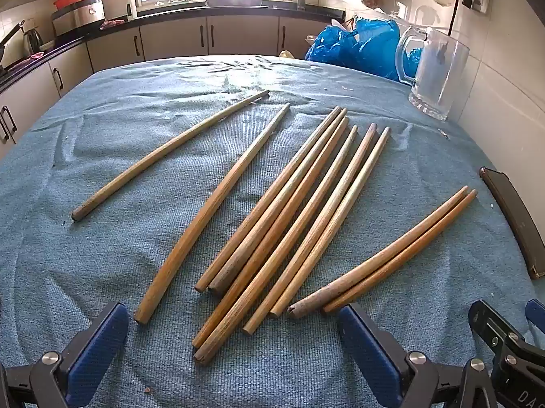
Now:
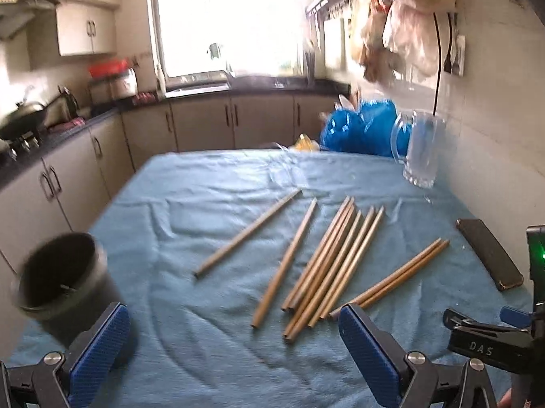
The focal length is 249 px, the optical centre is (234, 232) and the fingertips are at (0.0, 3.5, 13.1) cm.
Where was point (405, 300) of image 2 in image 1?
[427, 279]
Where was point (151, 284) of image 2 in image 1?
[25, 236]
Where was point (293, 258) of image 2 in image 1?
[234, 187]
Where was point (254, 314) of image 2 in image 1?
[144, 293]
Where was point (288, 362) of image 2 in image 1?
[197, 401]
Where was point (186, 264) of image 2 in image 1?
[71, 201]
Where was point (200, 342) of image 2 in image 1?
[58, 339]
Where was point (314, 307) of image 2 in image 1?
[261, 288]
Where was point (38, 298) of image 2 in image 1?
out of view
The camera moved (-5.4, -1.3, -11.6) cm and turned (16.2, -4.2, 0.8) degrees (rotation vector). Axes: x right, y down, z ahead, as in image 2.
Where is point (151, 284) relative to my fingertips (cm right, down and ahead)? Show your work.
In image 1: (25, 236)
Lens distortion: too large to triangulate
Estimated depth ≈ 25.6 cm
Right of the camera ≈ -9.0 cm
Down from the camera ≈ 5.6 cm
From the fingertips = (right, down, depth) - fingertips = (-9.0, 5.6, 25.6) - (0.0, 3.5, 13.1) = (-9.0, 2.1, 12.5) cm
Is that point where the fingertips would close? no
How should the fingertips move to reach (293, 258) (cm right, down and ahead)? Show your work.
In image 1: (234, 187)
Lens distortion: small
Corrected for the turn = (234, 187) rotated by (-16.2, 4.2, -0.8) degrees = (252, 258)
Parallax in x = 252 - 293 = -41 px
Pixels from centre = 252 - 234 = 18 px
Depth = (focal length × move right - pixels from centre × move ahead) / parallax = (249 × (-5.4) - 18 × (-11.6)) / (-41) = (-1344.6 - (-208.8)) / (-41) = -1135.8 / (-41) = 27.7 cm
Right of the camera = (x - centre x) × depth / focal length = (293 - 234) × 27.7 / 249 = 6.6 cm
Down from the camera = (y - centre y) × depth / focal length = (258 - 232) × 27.7 / 249 = 2.9 cm
From the fingertips = (right, down, depth) - fingertips = (6.6, 2.9, 27.7) - (0.0, 3.5, 13.1) = (6.6, -0.6, 14.6) cm
Is that point where the fingertips would close? no
